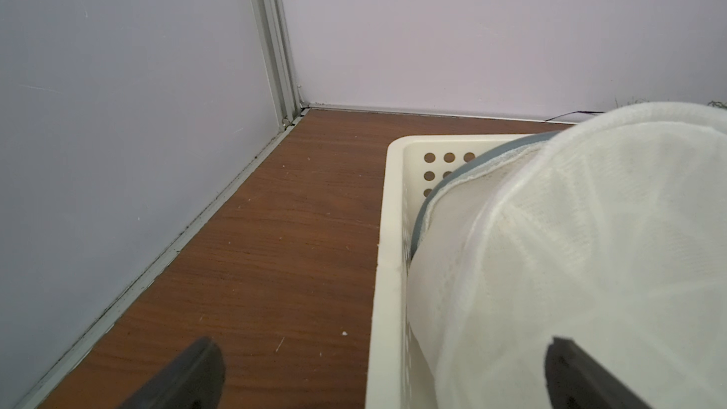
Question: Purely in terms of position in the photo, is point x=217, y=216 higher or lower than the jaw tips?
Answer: higher

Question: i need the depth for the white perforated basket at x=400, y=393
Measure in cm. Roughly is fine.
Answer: 11 centimeters

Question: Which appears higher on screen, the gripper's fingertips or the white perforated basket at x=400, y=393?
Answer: the gripper's fingertips

